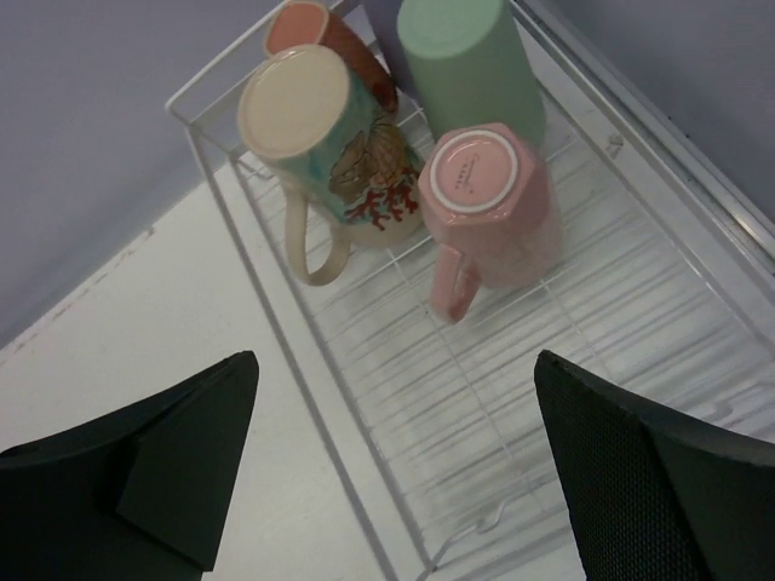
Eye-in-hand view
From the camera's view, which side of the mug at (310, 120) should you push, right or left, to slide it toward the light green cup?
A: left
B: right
A
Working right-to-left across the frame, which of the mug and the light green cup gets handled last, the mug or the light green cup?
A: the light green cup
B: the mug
B
